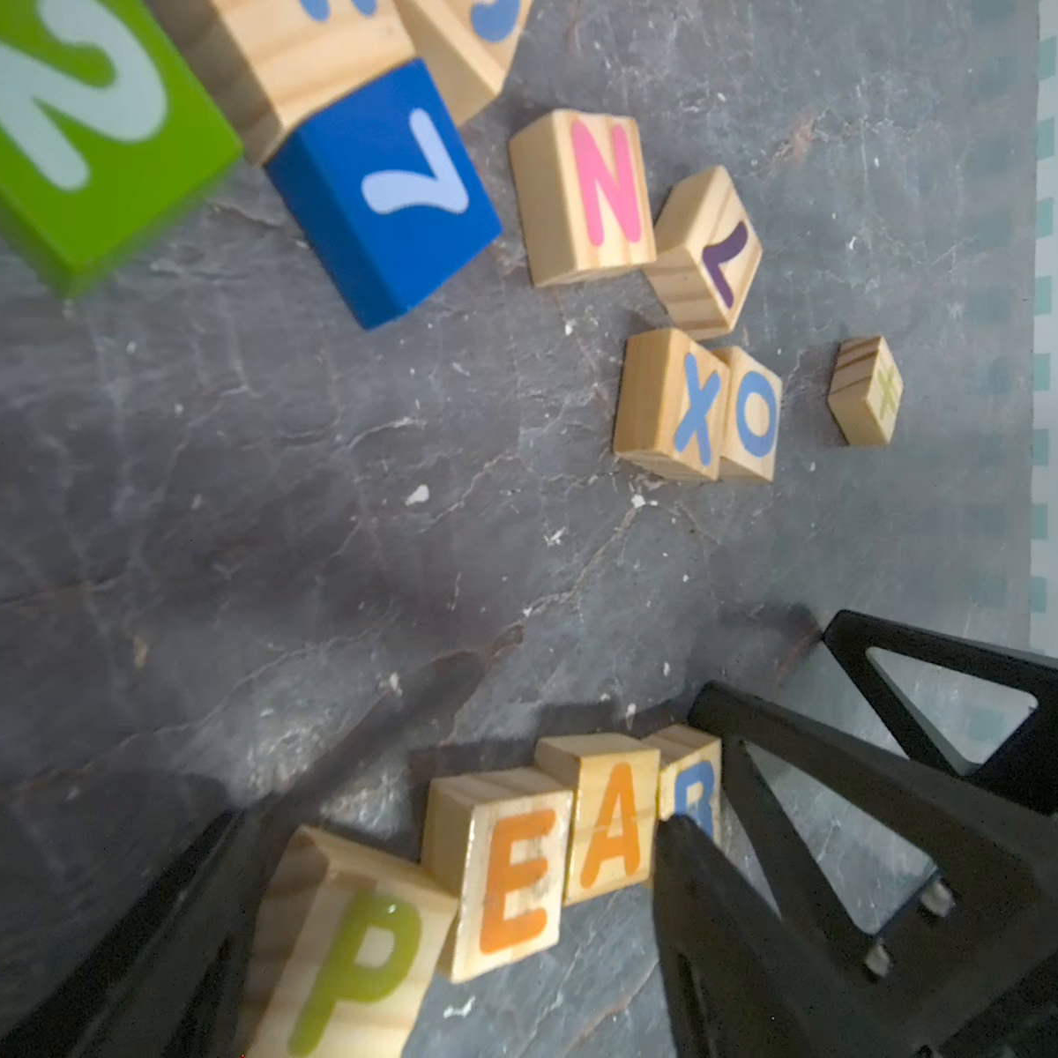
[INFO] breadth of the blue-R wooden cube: 0.031m
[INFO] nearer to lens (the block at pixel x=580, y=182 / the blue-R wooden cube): the blue-R wooden cube
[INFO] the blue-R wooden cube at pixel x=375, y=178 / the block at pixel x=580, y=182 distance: 0.052m
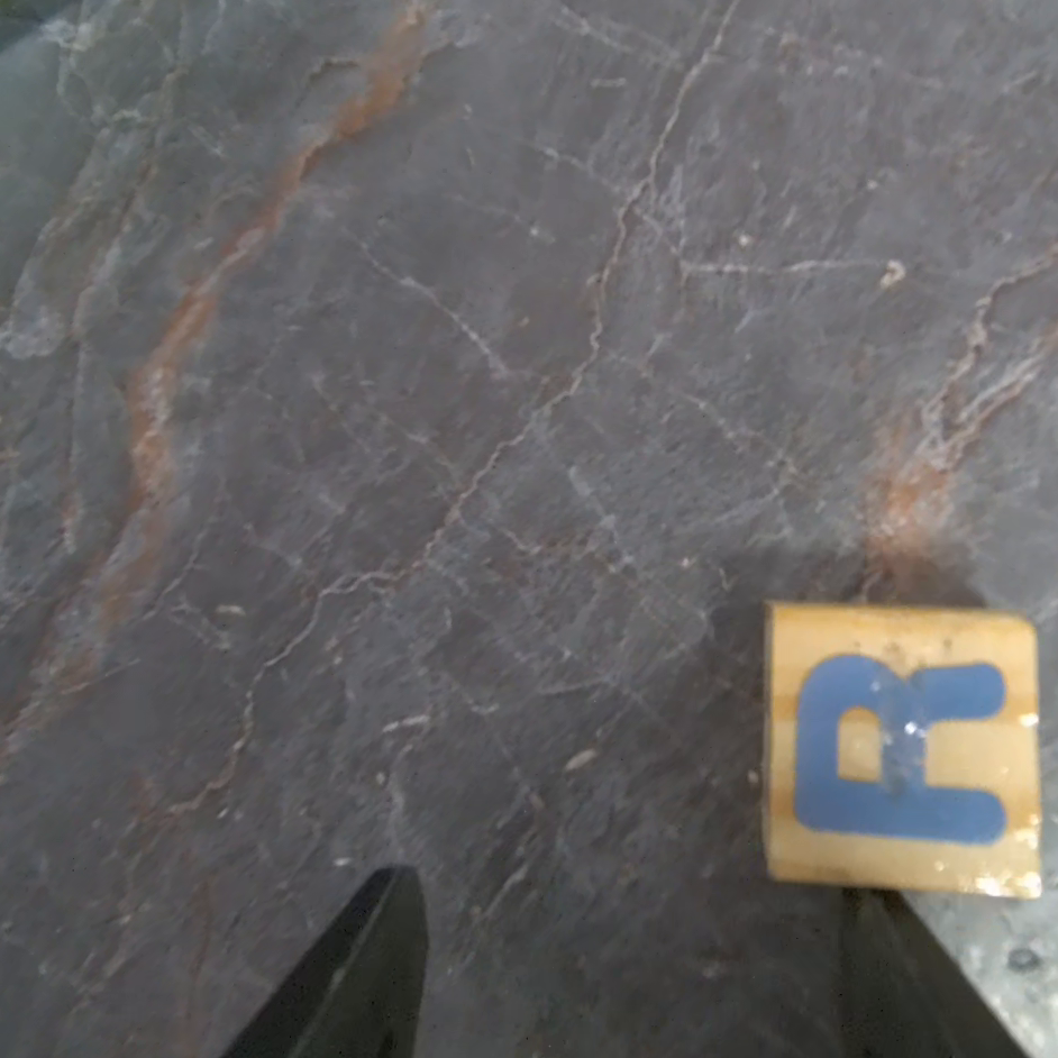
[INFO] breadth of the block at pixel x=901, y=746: 0.029m
